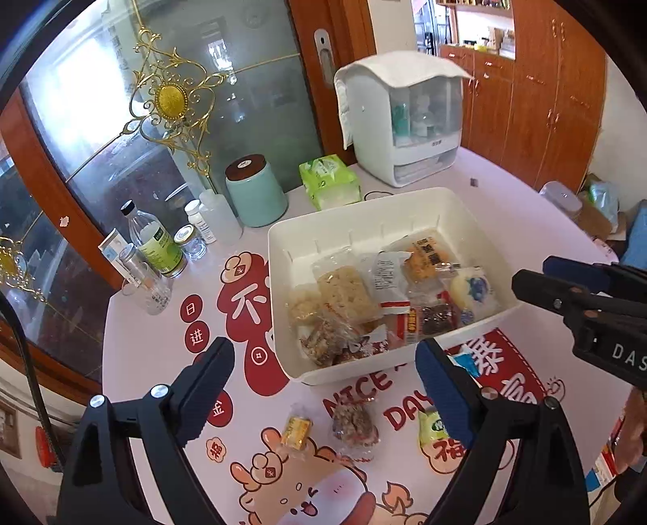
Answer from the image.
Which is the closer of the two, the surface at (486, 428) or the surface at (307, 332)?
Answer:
the surface at (486, 428)
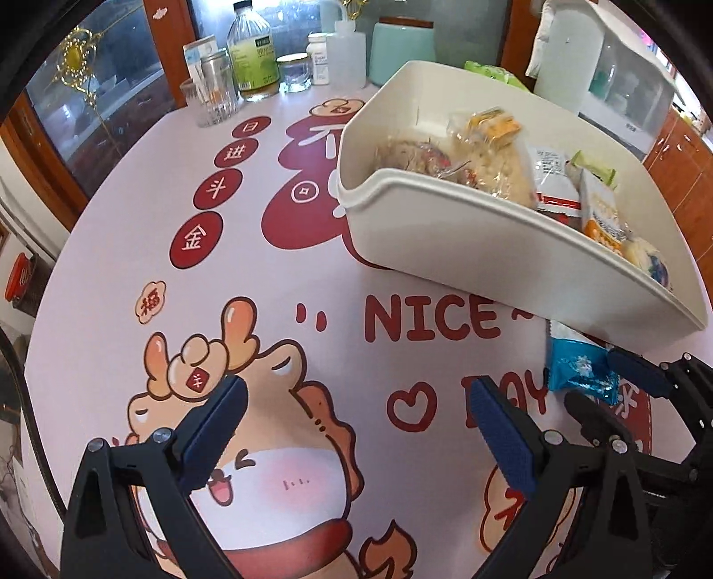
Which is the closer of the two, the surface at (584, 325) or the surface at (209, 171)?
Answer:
the surface at (584, 325)
